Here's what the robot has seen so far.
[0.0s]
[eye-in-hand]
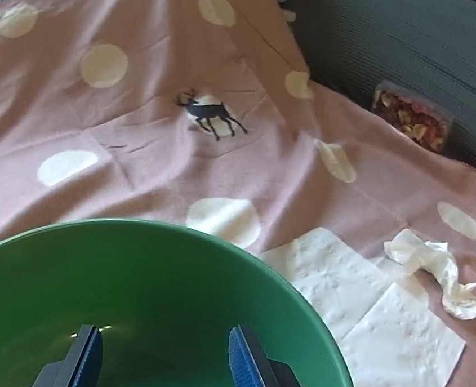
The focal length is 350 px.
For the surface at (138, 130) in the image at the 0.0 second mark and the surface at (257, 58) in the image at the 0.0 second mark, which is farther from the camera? surface at (257, 58) in the image at the 0.0 second mark
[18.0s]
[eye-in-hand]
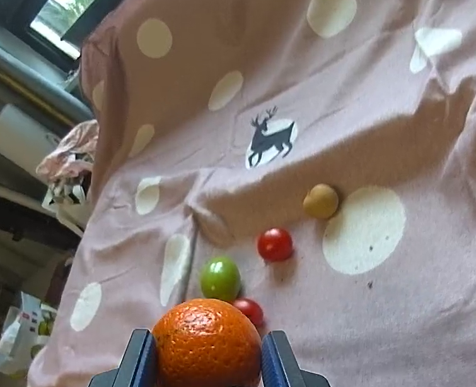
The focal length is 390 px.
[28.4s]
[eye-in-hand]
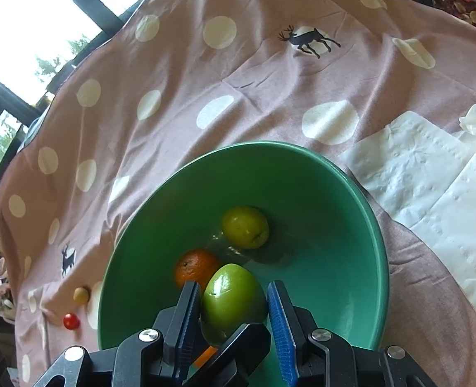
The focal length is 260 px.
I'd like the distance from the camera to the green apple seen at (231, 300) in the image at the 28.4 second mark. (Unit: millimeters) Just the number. 101
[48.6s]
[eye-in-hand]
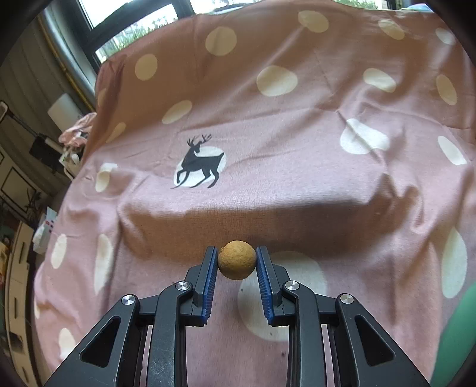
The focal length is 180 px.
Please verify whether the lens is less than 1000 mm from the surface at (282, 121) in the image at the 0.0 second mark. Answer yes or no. Yes
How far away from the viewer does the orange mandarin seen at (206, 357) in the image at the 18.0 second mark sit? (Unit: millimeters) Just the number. 106
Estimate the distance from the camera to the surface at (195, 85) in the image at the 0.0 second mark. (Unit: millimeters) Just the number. 467
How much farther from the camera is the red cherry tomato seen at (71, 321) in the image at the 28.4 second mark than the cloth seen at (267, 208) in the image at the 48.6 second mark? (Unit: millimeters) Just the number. 161
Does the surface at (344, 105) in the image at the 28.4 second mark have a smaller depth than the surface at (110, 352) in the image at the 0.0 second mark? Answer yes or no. No
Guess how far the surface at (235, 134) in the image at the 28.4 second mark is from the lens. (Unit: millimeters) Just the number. 309
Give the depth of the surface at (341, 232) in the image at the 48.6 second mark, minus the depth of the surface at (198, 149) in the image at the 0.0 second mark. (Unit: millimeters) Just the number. -262
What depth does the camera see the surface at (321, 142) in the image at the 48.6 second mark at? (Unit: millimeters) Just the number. 181
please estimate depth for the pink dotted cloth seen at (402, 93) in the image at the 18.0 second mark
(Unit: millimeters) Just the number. 287
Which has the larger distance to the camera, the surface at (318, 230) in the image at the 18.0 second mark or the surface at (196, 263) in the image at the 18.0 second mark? surface at (196, 263) in the image at the 18.0 second mark
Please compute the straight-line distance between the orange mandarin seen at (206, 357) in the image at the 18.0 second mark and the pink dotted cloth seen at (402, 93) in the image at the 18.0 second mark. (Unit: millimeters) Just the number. 264
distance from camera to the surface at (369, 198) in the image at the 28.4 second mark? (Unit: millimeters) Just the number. 187
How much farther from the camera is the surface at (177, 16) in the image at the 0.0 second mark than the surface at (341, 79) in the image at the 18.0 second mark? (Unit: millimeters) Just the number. 71
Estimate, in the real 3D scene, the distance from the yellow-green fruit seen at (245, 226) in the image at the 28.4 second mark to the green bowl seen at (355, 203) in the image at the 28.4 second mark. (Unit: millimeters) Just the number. 103
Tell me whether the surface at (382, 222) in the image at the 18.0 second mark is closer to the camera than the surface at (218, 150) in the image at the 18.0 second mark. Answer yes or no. Yes
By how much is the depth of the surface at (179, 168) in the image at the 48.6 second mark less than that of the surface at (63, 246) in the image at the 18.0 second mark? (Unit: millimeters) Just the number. 1203
